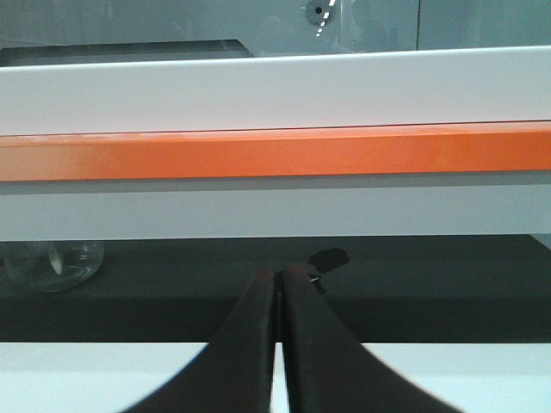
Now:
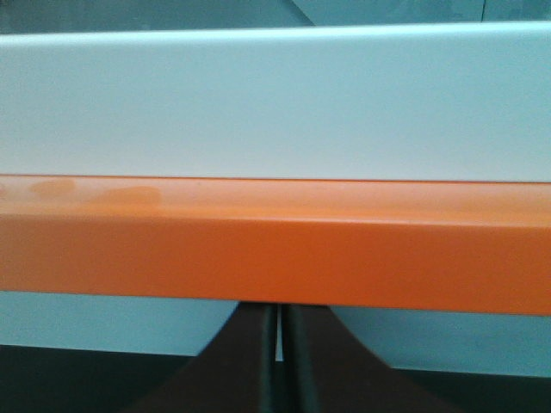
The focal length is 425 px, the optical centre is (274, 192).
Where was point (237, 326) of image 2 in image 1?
on the gripper
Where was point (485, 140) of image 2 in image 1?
[326, 106]
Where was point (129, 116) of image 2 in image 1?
[164, 100]
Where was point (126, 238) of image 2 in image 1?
[168, 145]
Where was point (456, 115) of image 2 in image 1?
[312, 94]
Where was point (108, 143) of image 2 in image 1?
[153, 114]
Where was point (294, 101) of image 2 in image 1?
[241, 90]
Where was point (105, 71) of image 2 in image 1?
[154, 79]
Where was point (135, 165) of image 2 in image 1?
[166, 124]
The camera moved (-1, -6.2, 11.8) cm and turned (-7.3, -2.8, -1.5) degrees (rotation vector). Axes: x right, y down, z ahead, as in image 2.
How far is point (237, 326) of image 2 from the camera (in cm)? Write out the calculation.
In image 1: it moves with the camera, so can't triangulate
Estimated depth ≈ 8.7 cm
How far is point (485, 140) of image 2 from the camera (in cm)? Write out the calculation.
In image 1: (326, 106)
Lens distortion: small
Corrected for the turn = (326, 106) rotated by (7.3, 2.8, 1.5) degrees = (353, 49)
Shift in x = 353 − 485 = -132 px
Pixels from centre = 353 − 274 = 79 px
Depth = (focal length × move right − pixels from centre × move ahead) / shift = (425 × (-1) − 79 × 11.8) / (-132) = (-425 − 932.2) / (-132) = -1357.2 / (-132) = 10.3 cm
